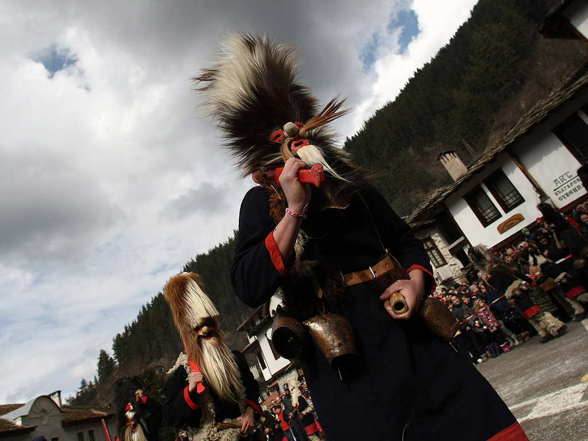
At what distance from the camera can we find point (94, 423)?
30.3 m

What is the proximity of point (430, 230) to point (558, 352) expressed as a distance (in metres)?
21.2

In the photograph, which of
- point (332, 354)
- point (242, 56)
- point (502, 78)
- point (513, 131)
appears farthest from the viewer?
point (502, 78)

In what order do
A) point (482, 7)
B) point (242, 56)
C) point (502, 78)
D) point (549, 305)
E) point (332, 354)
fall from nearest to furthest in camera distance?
point (332, 354)
point (242, 56)
point (549, 305)
point (502, 78)
point (482, 7)

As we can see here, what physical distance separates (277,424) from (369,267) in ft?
43.6

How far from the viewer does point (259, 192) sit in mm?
1653

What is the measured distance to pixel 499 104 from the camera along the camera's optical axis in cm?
5888

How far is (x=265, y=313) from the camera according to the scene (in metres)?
31.8

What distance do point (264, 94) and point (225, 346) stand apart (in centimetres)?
263

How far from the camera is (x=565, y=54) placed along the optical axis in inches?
2029

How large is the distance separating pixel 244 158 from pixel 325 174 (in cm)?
51

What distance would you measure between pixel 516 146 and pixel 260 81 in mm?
18451

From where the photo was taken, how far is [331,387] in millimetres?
1348

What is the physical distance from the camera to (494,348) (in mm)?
9734

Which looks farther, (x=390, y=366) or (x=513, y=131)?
(x=513, y=131)

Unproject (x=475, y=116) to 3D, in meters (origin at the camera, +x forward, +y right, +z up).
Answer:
(61.00, 31.16, 17.77)

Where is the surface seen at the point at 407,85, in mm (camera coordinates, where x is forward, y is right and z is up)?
(78125, 25026, 29565)

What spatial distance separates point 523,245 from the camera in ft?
34.8

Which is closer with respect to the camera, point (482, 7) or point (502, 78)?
point (502, 78)

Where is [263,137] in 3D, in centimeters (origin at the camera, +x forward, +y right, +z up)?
(185, -16, 43)

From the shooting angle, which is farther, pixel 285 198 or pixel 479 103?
pixel 479 103

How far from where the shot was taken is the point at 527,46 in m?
57.5

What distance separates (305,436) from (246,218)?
11.9 m
